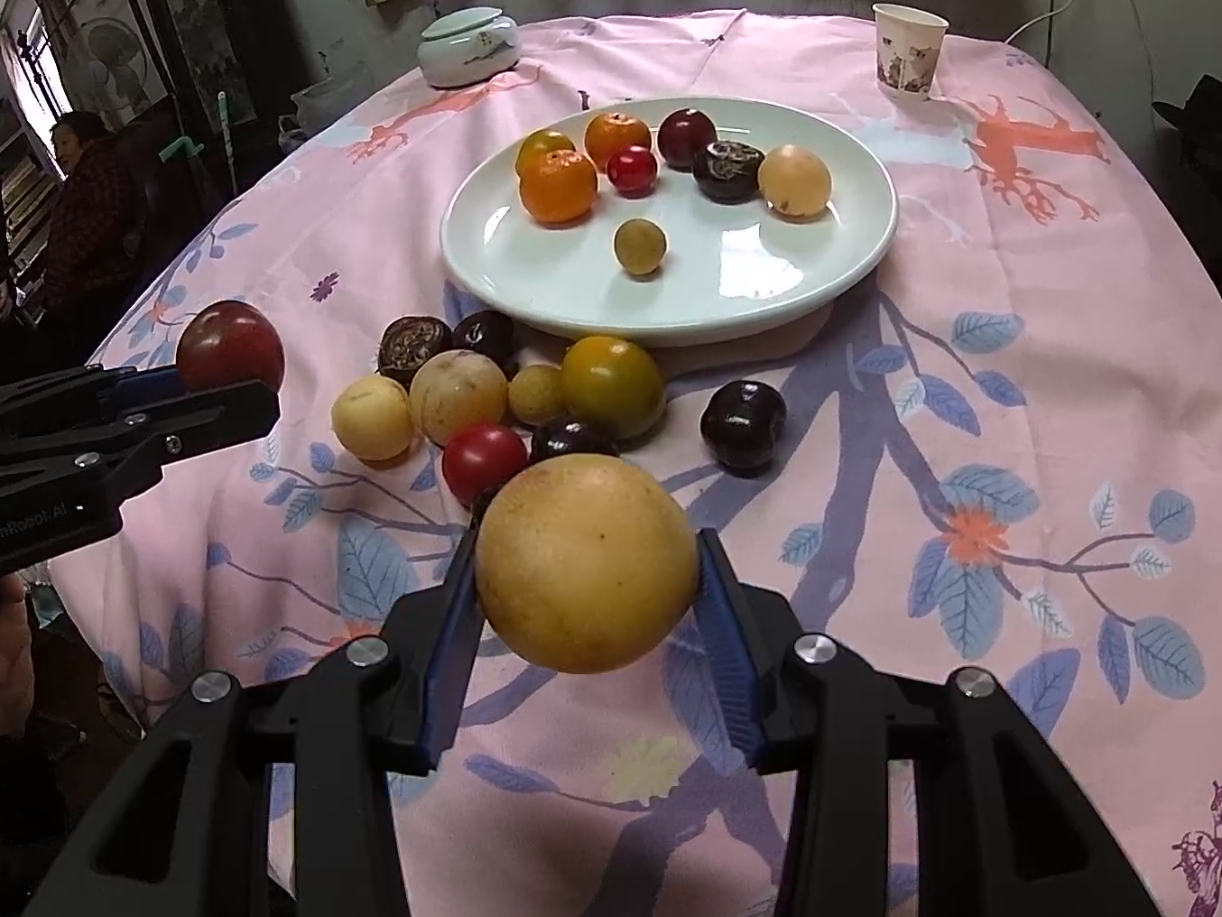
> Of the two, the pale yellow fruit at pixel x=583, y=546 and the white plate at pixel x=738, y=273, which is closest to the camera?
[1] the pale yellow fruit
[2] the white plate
1
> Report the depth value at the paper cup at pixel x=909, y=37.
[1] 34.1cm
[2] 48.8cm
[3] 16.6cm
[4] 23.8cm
1
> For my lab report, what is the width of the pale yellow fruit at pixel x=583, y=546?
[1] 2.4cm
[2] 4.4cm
2
